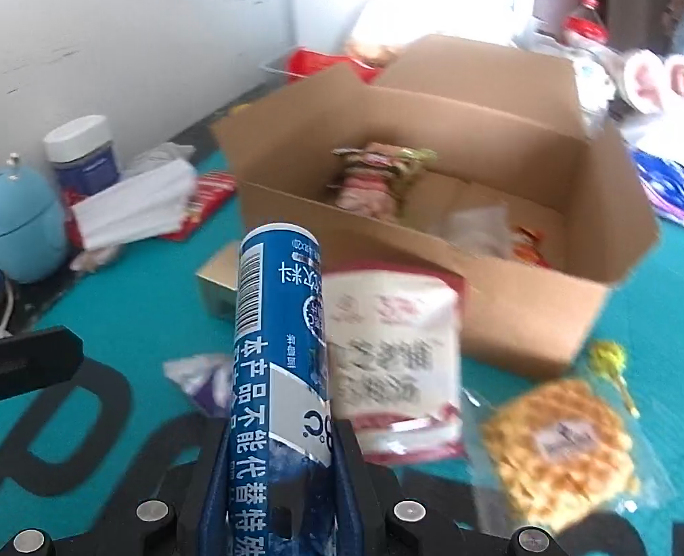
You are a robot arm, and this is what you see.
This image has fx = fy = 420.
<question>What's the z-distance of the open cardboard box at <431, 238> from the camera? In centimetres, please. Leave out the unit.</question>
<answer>20.8</answer>
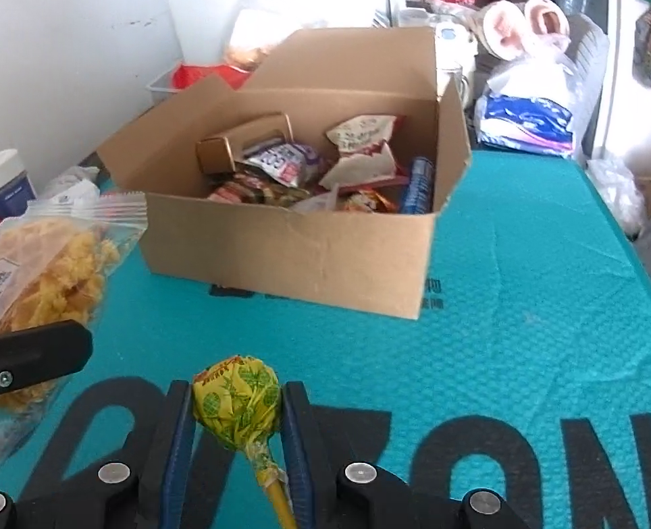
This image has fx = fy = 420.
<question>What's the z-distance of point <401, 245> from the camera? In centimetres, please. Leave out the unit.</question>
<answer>25.5</answer>
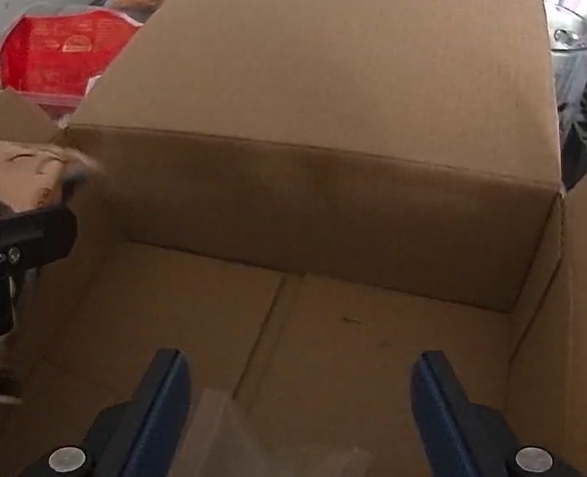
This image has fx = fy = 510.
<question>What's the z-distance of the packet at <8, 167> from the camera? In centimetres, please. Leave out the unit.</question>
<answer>15.9</answer>
